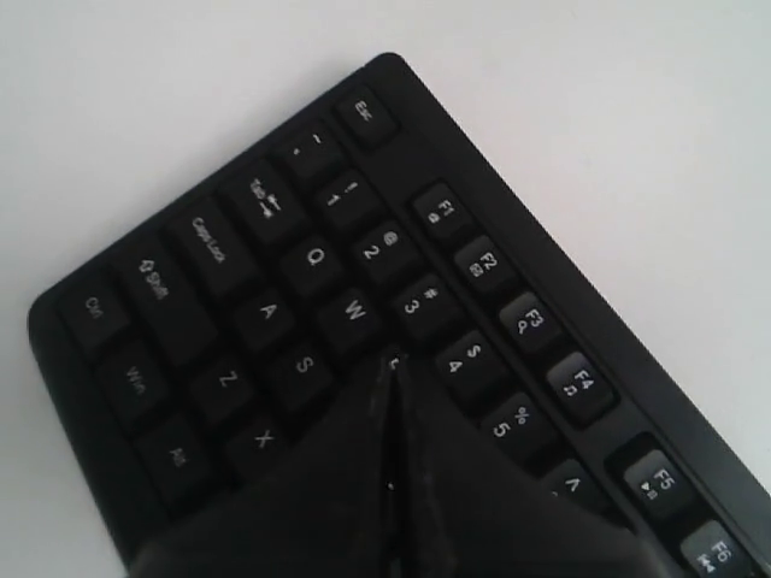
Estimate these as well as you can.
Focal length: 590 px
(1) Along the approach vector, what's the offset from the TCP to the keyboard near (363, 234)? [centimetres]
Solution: The keyboard near (363, 234) lies ahead of the gripper tips, along the gripper axis, by 5.7cm.
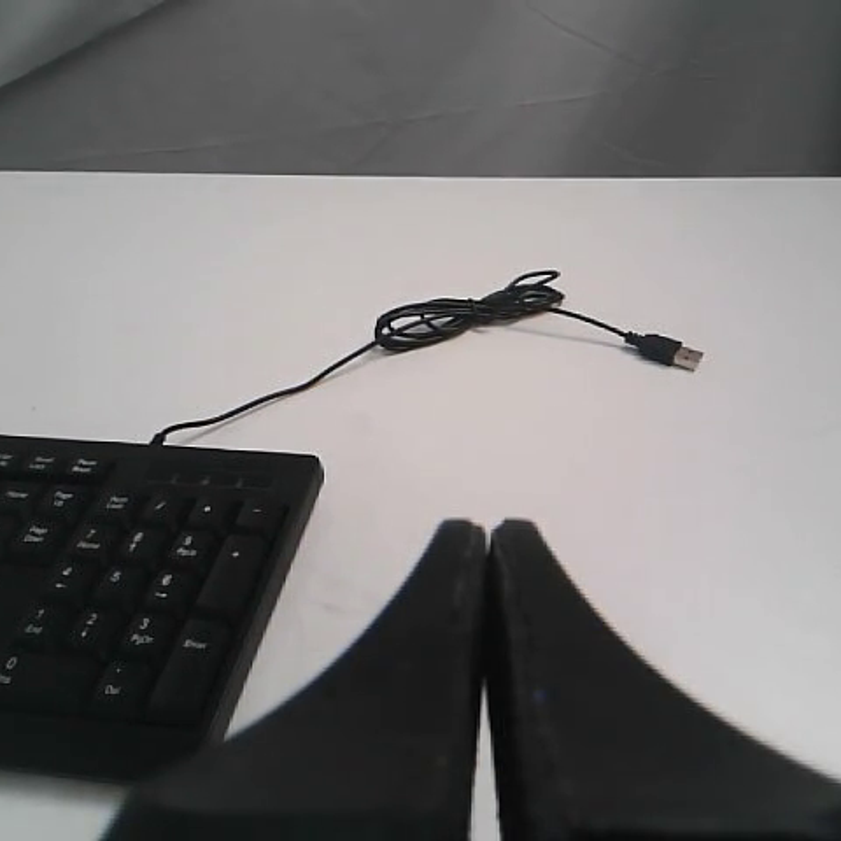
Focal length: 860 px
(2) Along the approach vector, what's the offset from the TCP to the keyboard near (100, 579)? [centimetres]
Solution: The keyboard near (100, 579) lies ahead of the gripper tips, along the gripper axis, by 17.7cm.
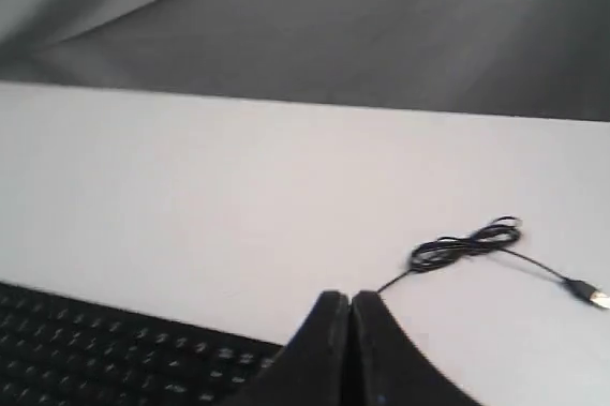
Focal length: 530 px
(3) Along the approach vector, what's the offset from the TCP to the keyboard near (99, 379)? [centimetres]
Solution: The keyboard near (99, 379) lies ahead of the gripper tips, along the gripper axis, by 26.7cm.
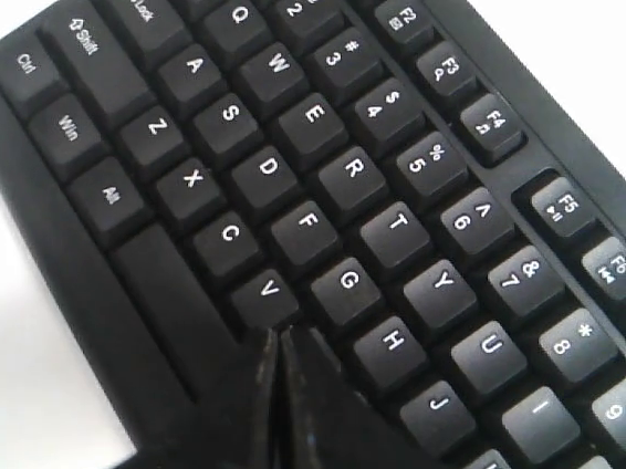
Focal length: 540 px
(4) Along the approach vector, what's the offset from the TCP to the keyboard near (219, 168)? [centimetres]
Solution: The keyboard near (219, 168) lies ahead of the gripper tips, along the gripper axis, by 5.0cm.
